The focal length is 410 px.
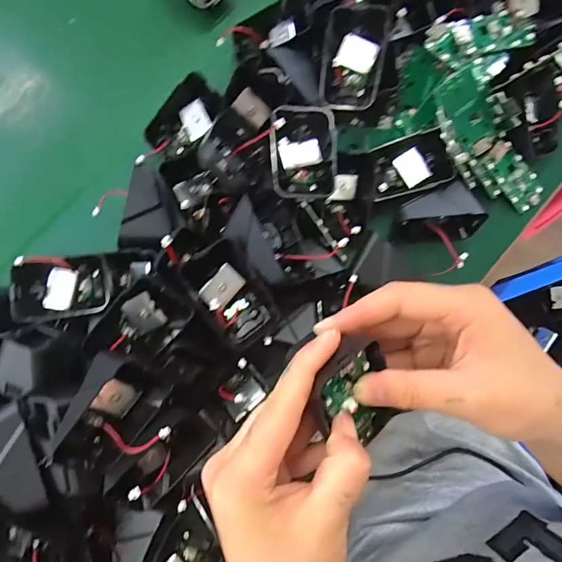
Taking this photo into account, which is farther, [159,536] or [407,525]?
[407,525]

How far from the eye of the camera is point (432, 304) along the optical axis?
20.8 cm

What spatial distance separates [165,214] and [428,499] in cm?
31.9

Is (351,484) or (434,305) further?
(434,305)

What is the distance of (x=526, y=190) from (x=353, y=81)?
17.3 cm

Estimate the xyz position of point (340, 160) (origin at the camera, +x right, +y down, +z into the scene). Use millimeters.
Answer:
(46, -94, 319)

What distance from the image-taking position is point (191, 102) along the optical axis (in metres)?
0.34

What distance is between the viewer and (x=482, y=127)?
32.2 cm

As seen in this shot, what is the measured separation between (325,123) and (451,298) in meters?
0.16

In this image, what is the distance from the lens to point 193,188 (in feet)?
1.08

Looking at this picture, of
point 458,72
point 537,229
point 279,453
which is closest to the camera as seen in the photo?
point 279,453

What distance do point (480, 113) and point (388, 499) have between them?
0.33 meters

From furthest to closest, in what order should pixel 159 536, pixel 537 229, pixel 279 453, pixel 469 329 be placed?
pixel 537 229, pixel 159 536, pixel 469 329, pixel 279 453

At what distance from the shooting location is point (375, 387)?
8.16 inches

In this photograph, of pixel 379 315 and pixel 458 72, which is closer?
pixel 379 315

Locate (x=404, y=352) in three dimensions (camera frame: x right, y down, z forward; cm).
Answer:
(7.5, 4.4, 25.0)

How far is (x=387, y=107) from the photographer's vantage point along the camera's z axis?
1.181ft

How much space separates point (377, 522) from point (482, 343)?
0.668 ft

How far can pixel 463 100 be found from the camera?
1.024 ft

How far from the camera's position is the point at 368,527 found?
32.4 cm

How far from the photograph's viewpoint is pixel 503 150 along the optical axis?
33.7cm

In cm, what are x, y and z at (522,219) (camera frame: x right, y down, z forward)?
(20.9, -5.3, 35.3)

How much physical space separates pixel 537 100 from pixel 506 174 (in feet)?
0.25
